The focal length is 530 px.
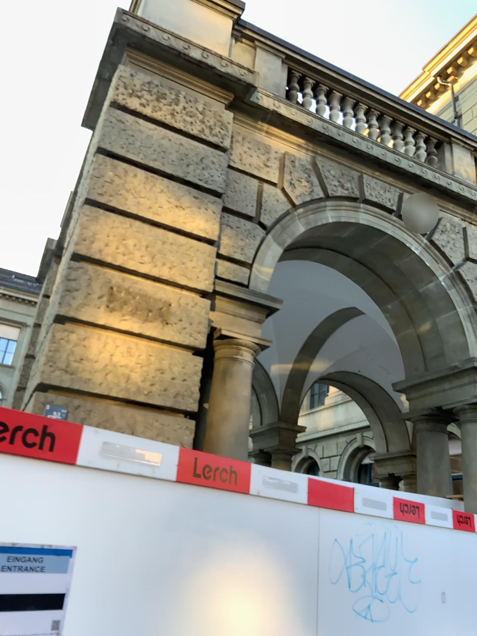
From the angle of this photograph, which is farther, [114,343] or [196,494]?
[114,343]

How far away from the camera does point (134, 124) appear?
4664mm

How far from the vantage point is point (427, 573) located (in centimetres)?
387

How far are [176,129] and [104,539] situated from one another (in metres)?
3.82

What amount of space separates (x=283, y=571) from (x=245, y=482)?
522mm

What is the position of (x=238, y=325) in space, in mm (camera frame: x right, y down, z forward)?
(8, 125, 4742)

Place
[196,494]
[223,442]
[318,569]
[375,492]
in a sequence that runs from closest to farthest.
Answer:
[196,494]
[318,569]
[375,492]
[223,442]

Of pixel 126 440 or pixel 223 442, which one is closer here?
pixel 126 440

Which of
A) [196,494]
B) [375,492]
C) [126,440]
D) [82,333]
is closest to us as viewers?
[126,440]

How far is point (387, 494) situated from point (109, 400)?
79.0 inches

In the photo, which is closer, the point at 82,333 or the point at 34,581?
the point at 34,581

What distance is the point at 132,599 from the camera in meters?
2.06

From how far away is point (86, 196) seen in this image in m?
4.29

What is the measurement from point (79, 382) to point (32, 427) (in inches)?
73.3

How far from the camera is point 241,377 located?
4621mm

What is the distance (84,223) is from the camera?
4191 millimetres

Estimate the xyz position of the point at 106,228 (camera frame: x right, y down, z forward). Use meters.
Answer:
(-1.04, -0.66, 4.23)

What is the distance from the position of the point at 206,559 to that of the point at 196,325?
217cm

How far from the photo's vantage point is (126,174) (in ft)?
14.7

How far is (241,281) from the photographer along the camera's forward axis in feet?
16.1

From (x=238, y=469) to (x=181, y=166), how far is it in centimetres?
300

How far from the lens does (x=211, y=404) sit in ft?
14.3

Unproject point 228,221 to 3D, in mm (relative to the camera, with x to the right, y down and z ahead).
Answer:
(-84, -838, 4945)
